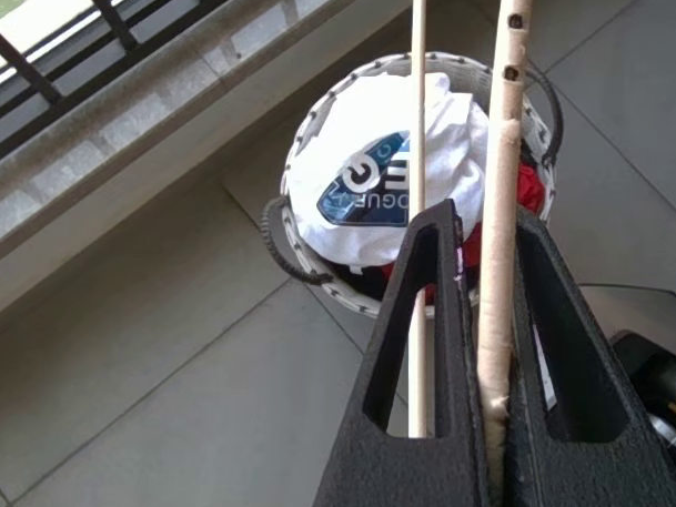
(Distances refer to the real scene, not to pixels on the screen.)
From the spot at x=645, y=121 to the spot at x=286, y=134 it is 0.7 metres.
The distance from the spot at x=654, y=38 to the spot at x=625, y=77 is 0.1 metres.
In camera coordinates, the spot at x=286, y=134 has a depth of 1.4 metres.
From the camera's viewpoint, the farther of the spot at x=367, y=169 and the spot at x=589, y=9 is the spot at x=589, y=9.
